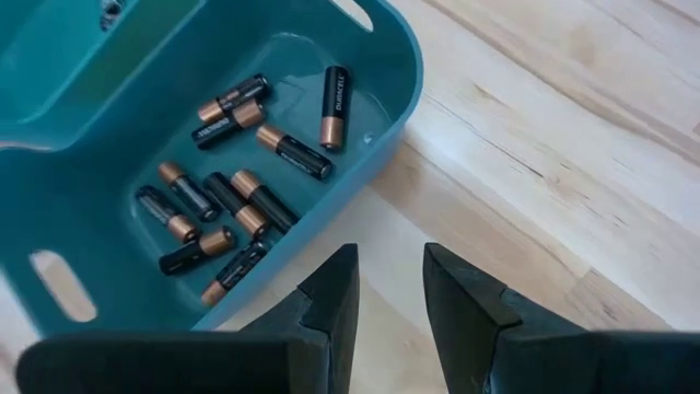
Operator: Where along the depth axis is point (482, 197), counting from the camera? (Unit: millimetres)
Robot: 202 millimetres
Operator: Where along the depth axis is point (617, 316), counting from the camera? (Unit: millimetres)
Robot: 181 millimetres
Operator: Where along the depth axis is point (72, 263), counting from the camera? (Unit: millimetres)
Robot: 189 millimetres
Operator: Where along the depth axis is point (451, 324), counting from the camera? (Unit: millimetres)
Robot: 81 millimetres
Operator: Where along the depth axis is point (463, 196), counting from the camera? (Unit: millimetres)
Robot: 205 millimetres
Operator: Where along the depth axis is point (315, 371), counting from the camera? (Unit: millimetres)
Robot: 51 millimetres
